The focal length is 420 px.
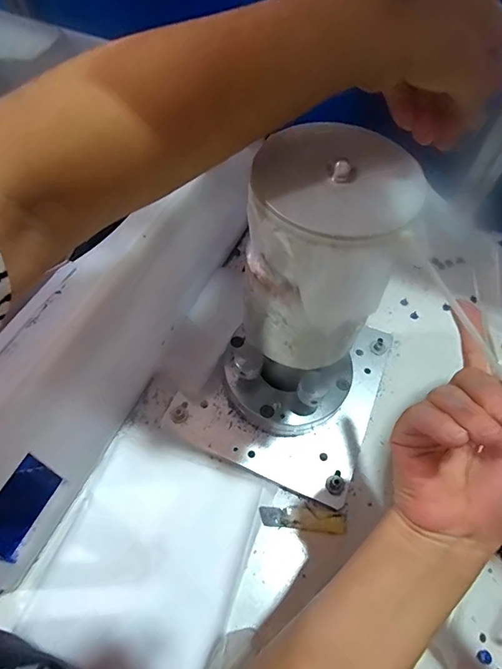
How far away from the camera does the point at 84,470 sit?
41.9cm

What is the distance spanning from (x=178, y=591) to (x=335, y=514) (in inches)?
6.45

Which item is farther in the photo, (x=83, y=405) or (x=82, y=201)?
(x=83, y=405)

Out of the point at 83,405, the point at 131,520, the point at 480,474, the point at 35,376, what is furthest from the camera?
the point at 131,520

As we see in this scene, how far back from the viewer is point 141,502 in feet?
1.385

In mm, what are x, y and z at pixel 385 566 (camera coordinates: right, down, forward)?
(82, 141, 257)

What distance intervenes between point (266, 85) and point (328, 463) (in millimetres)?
356

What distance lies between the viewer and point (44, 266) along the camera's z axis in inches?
8.62

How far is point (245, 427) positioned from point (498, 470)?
0.263 metres

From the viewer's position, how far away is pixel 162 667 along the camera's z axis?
0.351 meters

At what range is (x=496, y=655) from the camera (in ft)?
1.235

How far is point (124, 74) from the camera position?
0.189 m

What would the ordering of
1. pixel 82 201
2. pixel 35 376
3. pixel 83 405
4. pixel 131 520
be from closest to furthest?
pixel 82 201 → pixel 35 376 → pixel 83 405 → pixel 131 520

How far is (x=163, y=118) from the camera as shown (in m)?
0.200

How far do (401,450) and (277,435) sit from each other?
205 millimetres

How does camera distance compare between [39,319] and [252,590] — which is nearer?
[39,319]

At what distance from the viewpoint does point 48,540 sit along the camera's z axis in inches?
15.85

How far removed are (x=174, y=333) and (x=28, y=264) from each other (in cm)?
29.9

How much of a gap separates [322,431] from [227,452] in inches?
4.18

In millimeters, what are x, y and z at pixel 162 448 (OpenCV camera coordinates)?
(-95, 121, 451)

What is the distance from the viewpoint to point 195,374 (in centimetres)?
47.8

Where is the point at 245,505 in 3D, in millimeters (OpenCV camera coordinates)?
(-6, 172, 426)

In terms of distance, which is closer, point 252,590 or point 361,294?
point 361,294
